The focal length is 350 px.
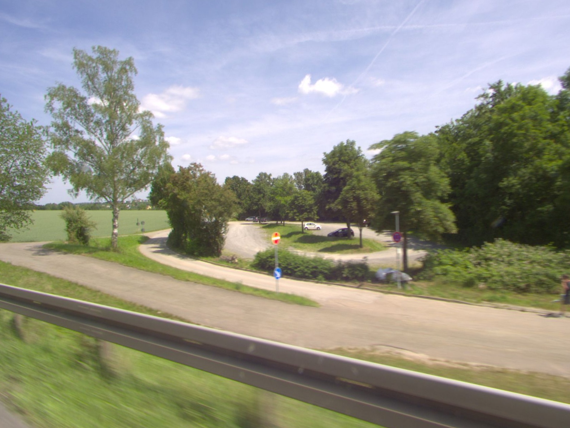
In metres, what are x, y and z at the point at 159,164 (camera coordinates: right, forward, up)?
(-10.25, 29.80, 3.89)

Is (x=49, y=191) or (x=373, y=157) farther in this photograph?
(x=49, y=191)

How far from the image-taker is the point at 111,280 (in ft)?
64.3

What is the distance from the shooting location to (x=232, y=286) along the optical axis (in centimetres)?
1884

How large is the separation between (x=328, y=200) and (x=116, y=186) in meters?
25.2

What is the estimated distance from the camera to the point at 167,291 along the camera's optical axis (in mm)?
17641

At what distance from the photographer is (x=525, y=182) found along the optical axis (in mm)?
27303

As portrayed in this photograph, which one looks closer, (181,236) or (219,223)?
(219,223)

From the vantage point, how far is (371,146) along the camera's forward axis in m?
22.6

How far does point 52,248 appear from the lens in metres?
30.8

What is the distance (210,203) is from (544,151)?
88.5 ft

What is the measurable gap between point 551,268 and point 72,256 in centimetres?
3051

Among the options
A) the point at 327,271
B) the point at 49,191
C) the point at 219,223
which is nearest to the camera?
the point at 327,271

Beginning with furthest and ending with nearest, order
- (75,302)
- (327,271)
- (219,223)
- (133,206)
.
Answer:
(219,223)
(133,206)
(327,271)
(75,302)

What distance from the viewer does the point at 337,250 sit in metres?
37.0

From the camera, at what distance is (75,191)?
27229mm

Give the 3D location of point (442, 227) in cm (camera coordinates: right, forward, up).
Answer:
(929, 2039, -74)

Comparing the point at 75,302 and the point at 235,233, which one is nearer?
the point at 75,302

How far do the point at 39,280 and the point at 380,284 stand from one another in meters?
18.3

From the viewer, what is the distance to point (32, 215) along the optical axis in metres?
45.1

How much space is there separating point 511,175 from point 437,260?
11292 mm

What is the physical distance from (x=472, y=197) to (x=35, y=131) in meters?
47.5

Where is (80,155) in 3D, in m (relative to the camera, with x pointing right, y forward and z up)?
(-14.94, 27.00, 4.16)
